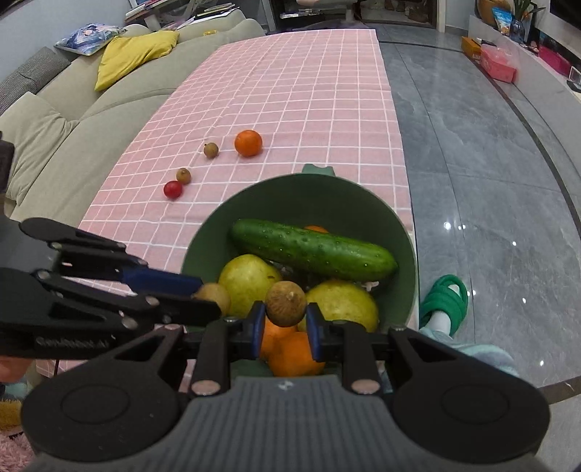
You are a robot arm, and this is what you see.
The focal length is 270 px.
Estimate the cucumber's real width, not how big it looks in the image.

Close to 0.037 m.

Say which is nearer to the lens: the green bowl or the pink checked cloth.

It looks like the green bowl is nearer.

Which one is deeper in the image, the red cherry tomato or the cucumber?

The red cherry tomato is the more distant one.

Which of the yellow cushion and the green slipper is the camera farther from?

The yellow cushion is the more distant one.

